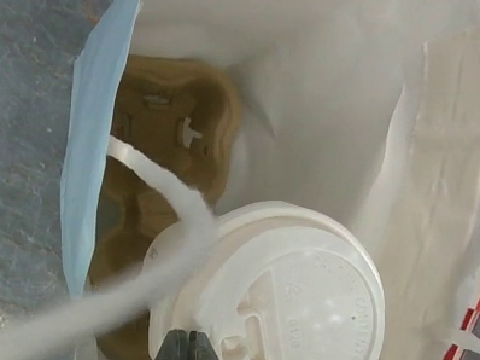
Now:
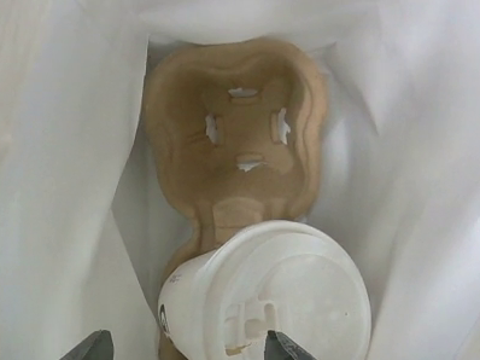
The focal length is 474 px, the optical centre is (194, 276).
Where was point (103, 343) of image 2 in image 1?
on the gripper
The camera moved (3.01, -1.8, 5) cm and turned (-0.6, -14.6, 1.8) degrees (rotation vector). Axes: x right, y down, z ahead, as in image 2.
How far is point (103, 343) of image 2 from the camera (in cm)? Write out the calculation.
In image 1: it moves with the camera, so can't triangulate
Estimated depth ≈ 13.4 cm
